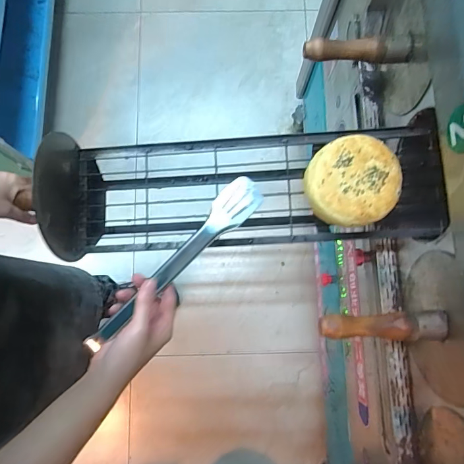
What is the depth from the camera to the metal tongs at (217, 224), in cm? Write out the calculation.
Edges: (89, 349), (255, 183)
Real span across the line of sight ≈ 27.9 cm
Span in the image = √((255 − 89)² + (349 − 183)²) = 235 px
Focal length ≈ 370 px
Depth = focal length × real span ÷ span in the image = 370 × 27.9 ÷ 235 = 43.9 cm
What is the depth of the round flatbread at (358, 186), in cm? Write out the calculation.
Edges: (303, 180), (402, 180)
Real span across the line of sight ≈ 12.7 cm
Span in the image = 402 − 303 = 99 px
Depth = focal length × real span ÷ span in the image = 370 × 12.7 ÷ 99 = 47.5 cm
